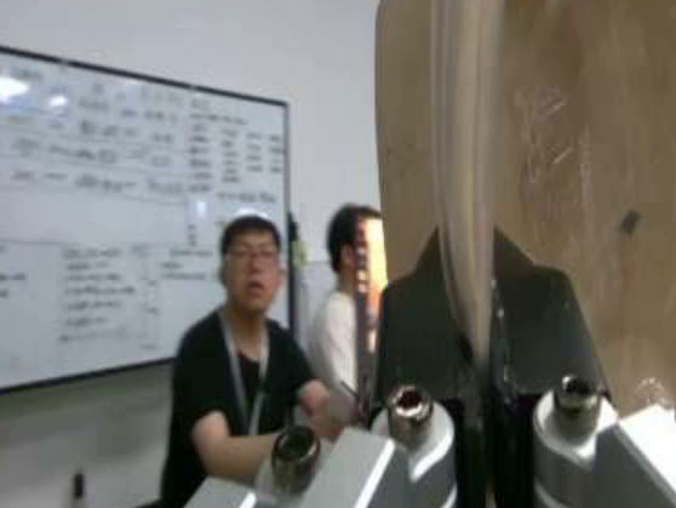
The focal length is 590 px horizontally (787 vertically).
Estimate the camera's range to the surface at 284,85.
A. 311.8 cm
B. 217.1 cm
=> A
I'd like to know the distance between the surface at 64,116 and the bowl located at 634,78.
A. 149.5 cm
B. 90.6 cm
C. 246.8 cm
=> C
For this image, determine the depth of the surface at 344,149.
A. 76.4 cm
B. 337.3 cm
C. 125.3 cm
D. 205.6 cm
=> B
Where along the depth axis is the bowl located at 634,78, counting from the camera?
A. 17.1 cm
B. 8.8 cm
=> A
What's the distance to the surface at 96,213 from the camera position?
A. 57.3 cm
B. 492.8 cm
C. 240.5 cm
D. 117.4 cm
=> C
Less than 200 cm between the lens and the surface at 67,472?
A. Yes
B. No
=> B
